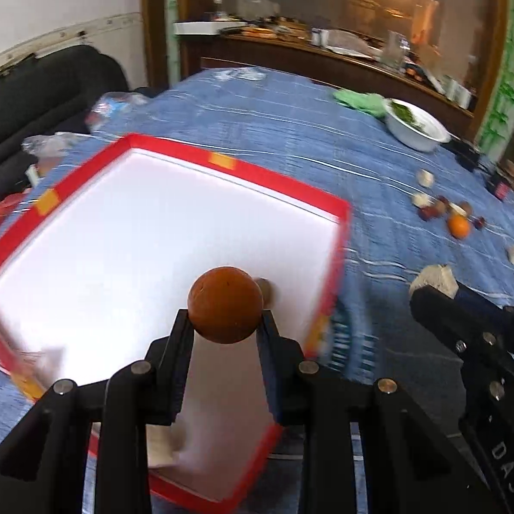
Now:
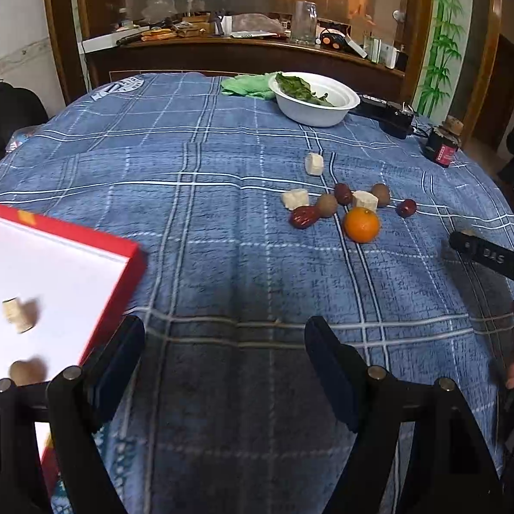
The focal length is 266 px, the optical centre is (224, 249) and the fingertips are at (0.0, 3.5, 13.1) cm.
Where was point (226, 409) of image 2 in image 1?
[411, 324]
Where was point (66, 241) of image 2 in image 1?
[265, 191]
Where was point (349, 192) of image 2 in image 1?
[449, 203]
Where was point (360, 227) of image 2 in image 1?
[458, 228]
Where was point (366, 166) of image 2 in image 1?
[453, 188]
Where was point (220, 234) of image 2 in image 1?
[380, 212]
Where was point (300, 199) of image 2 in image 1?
[426, 201]
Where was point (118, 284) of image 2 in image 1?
[337, 231]
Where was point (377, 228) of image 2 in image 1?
[467, 231]
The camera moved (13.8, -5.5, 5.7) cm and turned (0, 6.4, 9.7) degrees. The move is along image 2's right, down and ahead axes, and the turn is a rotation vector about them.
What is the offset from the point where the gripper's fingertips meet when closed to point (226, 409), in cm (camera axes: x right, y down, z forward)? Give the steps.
In image 1: (411, 324)
Lens distortion: too large to triangulate
Depth ≈ 13.2 cm
Right of the camera ≈ 0.1 cm
Down from the camera ≈ 9.1 cm
Offset = (right, down, depth) - fingertips = (0.1, 9.1, 13.2) - (0.0, 3.5, 13.1) = (0.1, 5.6, 0.1) cm
Is that point where the fingertips would close? no
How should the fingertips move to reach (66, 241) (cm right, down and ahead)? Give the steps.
In image 1: (265, 191)
Lens distortion: too large to triangulate
Depth ≈ 20.2 cm
Right of the camera ≈ -13.8 cm
Down from the camera ≈ -0.7 cm
Offset = (right, down, depth) - fingertips = (-13.8, -0.7, 20.2) - (0.0, 3.5, 13.1) = (-13.8, -4.2, 7.1) cm
Is that point where the fingertips would close? no
